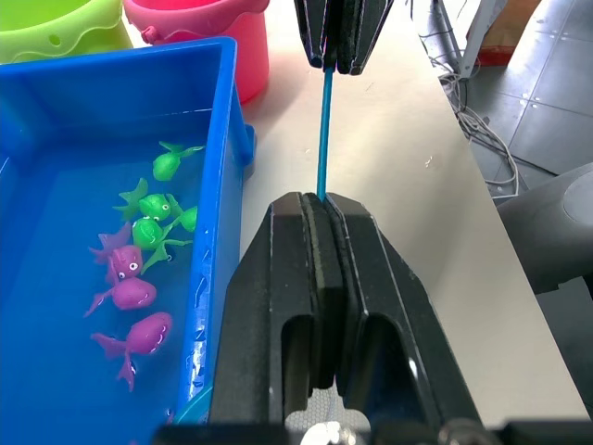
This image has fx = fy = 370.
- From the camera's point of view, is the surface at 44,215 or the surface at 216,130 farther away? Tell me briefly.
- It would be the surface at 44,215.
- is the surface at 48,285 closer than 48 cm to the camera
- yes
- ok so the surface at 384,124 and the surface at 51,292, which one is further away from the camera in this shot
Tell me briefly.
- the surface at 384,124
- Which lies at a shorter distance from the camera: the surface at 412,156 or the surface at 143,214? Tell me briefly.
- The nearer one is the surface at 143,214.
